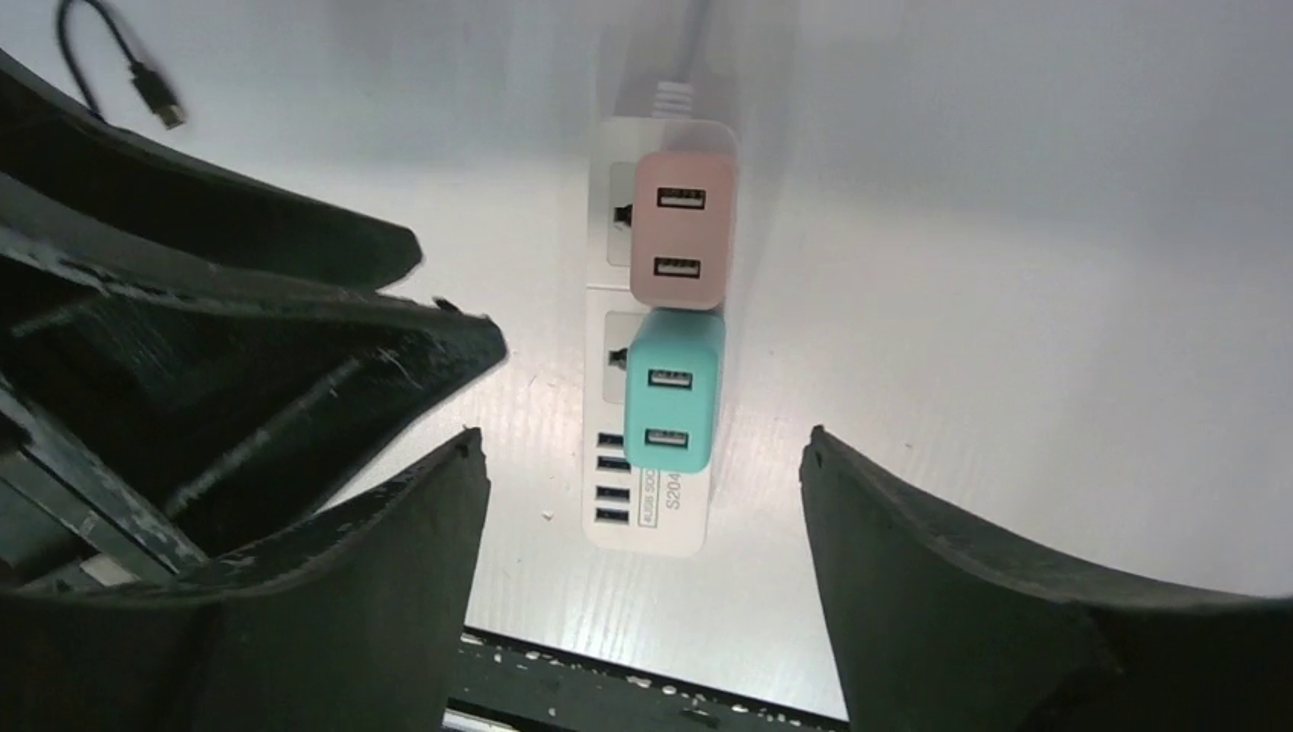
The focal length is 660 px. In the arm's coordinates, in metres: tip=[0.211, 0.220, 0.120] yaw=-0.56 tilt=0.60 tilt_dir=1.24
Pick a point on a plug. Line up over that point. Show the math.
Plug: pixel (685, 182)
Going straight down, the gripper lands at: (665, 386)
Error right in the picture ≈ 0.005 m
Error up in the picture ≈ 0.055 m
Picture right, in the arm's axes = (cos(yaw), sin(yaw)) = (cos(-0.56), sin(-0.56)) = (0.847, -0.531)
Picture up, in the arm's axes = (-sin(yaw), cos(yaw)) = (0.531, 0.847)
Move = error right × picture right + error up × picture up = 0.005 × (0.847, -0.531) + 0.055 × (0.531, 0.847) = (0.033, 0.044) m
Target = tip + move = (0.211, 0.220) + (0.033, 0.044) = (0.244, 0.264) m
Distance to move = √(0.033² + 0.044²) = 0.055 m
Already lined up (within 0.02 m)? 0.055 ≥ 0.02, so no
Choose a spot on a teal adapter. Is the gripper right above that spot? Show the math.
Teal adapter: pixel (676, 351)
Going straight down, the gripper lands at: (665, 386)
Error right in the picture ≈ 0.003 m
Error up in the picture ≈ 0.010 m
Picture right, in the arm's axes = (cos(yaw), sin(yaw)) = (cos(-0.56), sin(-0.56)) = (0.847, -0.531)
Picture up, in the arm's axes = (-sin(yaw), cos(yaw)) = (0.531, 0.847)
Move = error right × picture right + error up × picture up = 0.003 × (0.847, -0.531) + 0.010 × (0.531, 0.847) = (0.008, 0.007) m
Target = tip + move = (0.211, 0.220) + (0.008, 0.007) = (0.219, 0.227) m
Distance to move = √(0.008² + 0.007²) = 0.011 m
Lined up (within 0.02 m)? 0.011 < 0.02, so yes
